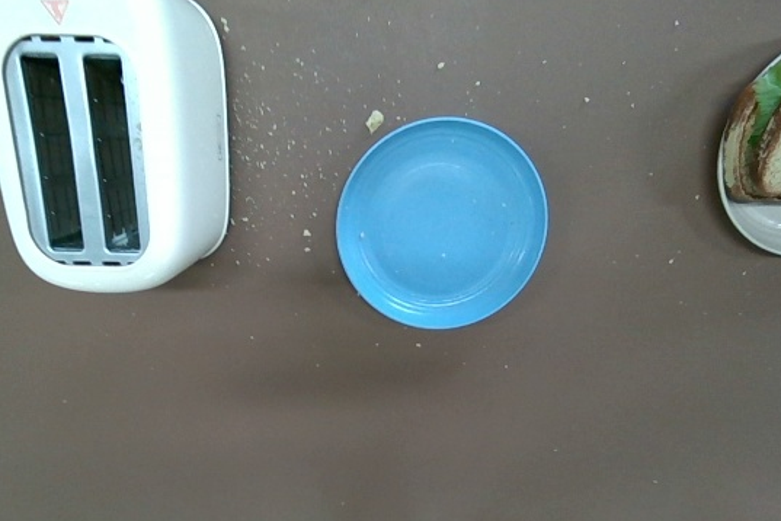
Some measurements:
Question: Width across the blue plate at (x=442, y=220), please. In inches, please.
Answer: 7.8 inches.

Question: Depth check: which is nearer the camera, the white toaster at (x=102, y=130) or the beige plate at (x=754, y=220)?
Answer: The white toaster.

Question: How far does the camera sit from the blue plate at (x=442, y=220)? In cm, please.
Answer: 54.5 centimetres.

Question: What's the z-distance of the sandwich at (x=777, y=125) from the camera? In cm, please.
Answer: 44.8 centimetres.

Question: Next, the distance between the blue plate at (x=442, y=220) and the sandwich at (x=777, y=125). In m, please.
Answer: 0.275 metres.

